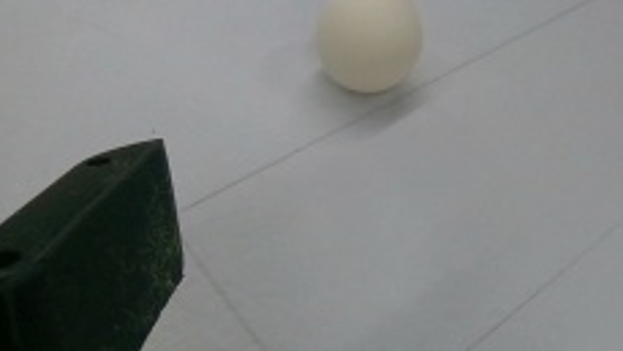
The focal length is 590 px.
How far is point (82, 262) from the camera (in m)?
0.070
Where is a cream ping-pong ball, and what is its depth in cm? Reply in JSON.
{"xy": [371, 23], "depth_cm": 20.6}
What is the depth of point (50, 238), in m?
0.066
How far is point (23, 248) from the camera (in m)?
0.064
